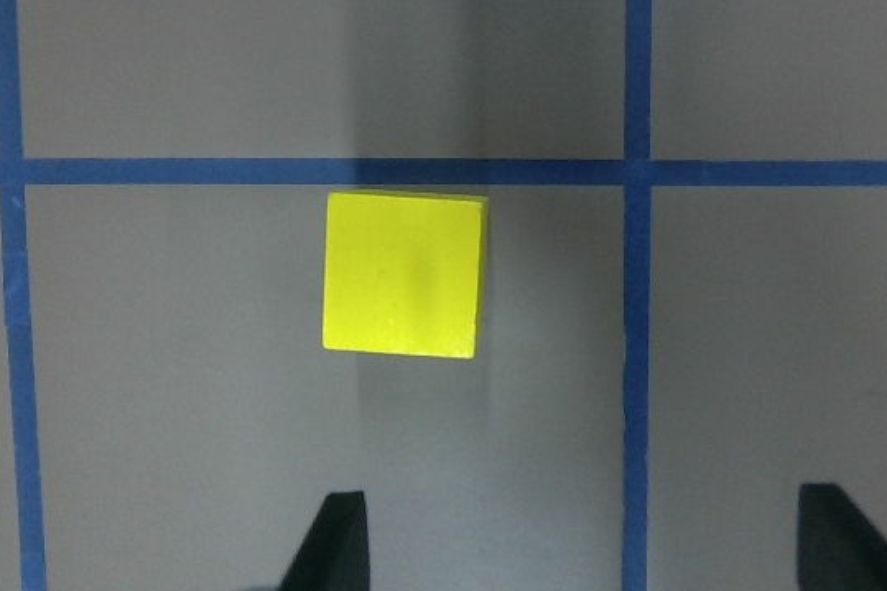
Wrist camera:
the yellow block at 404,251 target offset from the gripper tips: 5.0 cm to the left / 4.3 cm up / 8.9 cm forward
